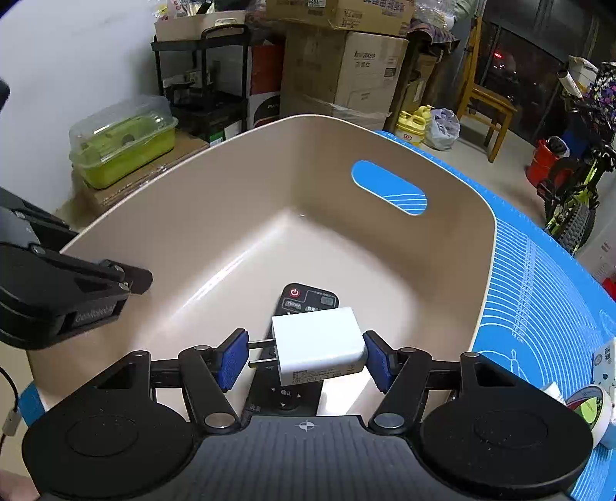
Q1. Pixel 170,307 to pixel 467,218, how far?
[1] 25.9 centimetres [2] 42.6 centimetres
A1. [1]

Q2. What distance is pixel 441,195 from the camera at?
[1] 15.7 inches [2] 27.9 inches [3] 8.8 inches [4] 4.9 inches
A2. [3]

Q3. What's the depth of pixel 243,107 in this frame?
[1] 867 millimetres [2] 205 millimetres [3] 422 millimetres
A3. [1]

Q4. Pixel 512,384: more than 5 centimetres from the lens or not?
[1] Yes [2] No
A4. [1]

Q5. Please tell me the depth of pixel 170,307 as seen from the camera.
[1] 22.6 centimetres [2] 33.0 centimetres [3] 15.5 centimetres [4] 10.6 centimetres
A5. [1]

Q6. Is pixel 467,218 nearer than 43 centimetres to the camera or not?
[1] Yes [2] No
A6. [1]

